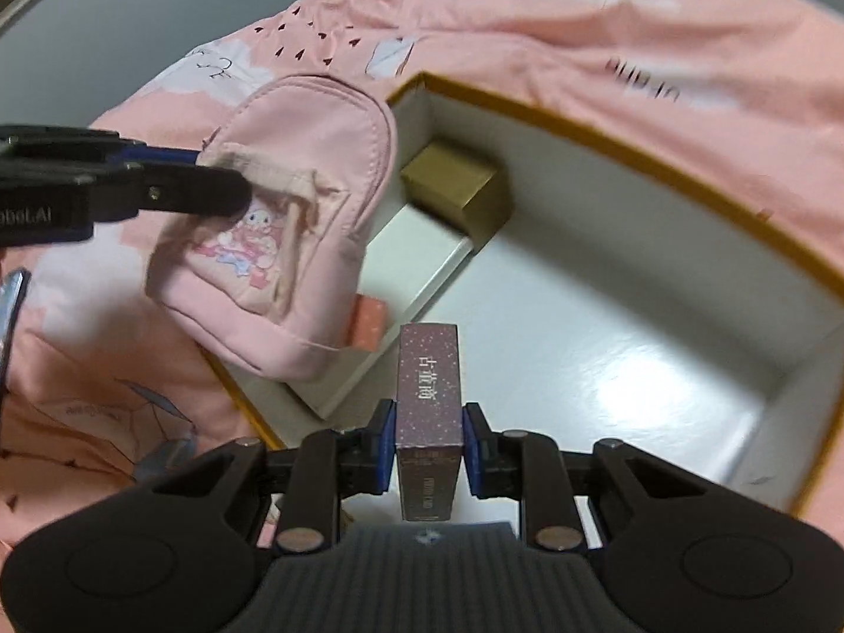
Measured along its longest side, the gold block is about 7.9 cm.
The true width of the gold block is 5.1 cm.
